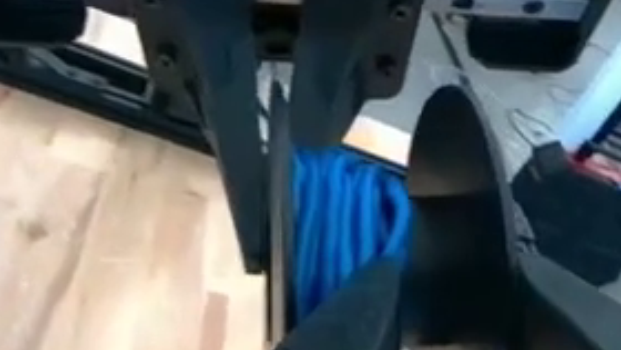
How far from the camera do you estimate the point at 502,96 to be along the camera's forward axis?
3344mm

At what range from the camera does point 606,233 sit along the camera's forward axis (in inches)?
87.29

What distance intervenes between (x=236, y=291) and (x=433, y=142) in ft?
1.32

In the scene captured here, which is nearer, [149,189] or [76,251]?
[76,251]

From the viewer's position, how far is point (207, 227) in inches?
21.88

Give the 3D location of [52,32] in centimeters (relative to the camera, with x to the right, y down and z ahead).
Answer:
(-8.0, -4.5, 23.1)

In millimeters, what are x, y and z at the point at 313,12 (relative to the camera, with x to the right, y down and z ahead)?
(1, -41, 179)

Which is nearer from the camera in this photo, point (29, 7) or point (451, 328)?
point (451, 328)

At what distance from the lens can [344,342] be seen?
7.3 centimetres

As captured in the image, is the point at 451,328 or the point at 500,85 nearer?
the point at 451,328

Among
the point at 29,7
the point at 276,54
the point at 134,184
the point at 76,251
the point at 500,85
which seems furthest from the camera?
the point at 500,85

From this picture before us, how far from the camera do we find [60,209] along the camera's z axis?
506 mm

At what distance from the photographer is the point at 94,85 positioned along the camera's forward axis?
0.61 meters

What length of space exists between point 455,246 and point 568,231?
7.353 feet

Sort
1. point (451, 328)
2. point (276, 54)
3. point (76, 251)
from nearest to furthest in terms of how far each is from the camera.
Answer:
point (451, 328), point (276, 54), point (76, 251)

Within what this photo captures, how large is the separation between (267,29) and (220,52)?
0.01m

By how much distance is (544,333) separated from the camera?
84 mm

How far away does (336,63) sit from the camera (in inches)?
6.95

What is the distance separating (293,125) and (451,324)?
7.2cm

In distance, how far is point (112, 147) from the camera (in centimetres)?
58.3

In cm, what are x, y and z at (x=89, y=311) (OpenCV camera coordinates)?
(-13.2, 8.2, 44.7)

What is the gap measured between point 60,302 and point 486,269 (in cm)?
38.6

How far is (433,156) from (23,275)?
379mm
